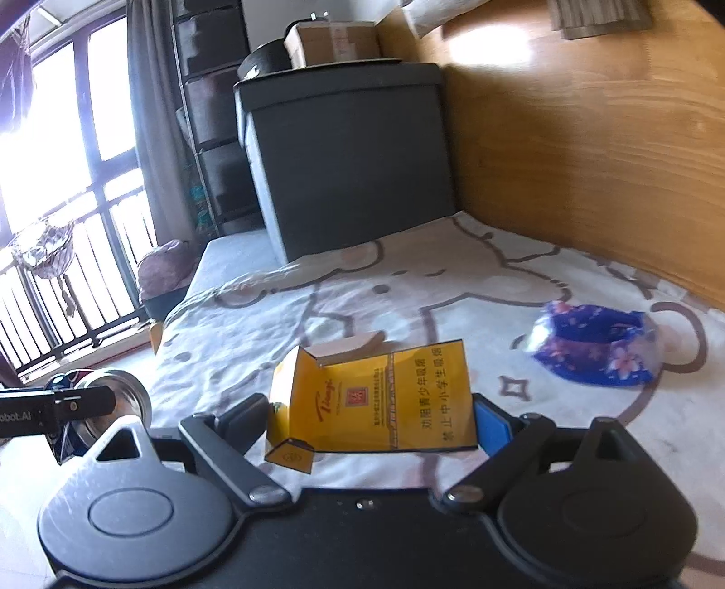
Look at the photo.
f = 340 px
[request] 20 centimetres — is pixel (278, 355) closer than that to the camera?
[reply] no
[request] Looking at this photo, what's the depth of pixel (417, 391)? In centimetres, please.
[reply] I'd estimate 12.2 centimetres.
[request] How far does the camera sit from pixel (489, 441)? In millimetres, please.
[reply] It's roughly 104 millimetres from the lens.
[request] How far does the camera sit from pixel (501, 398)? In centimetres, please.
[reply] Depth: 24.5 centimetres.
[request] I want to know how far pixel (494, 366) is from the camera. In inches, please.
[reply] I'd say 11.1 inches.
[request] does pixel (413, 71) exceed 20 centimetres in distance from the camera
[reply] yes
